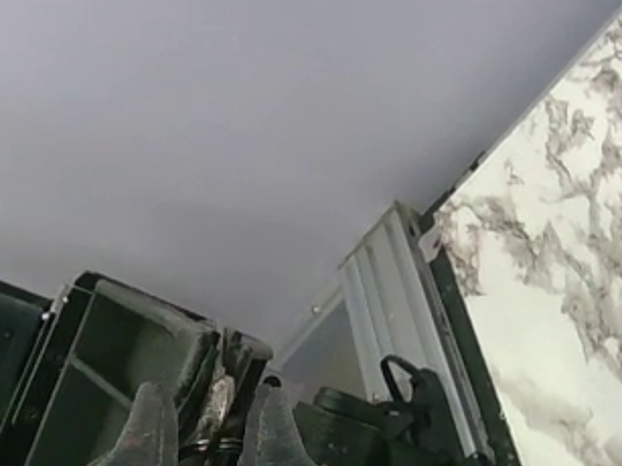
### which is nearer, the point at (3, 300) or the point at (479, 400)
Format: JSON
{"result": "point at (3, 300)"}

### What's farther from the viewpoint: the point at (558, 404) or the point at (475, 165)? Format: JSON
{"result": "point at (475, 165)"}

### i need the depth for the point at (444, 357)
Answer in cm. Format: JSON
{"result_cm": 61.6}

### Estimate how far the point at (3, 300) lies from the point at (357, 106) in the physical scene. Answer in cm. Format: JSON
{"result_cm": 44.1}

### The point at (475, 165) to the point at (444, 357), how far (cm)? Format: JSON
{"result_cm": 19.4}

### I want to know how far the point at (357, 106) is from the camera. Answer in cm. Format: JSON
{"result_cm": 68.9}

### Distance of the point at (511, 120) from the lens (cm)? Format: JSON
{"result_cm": 71.2}

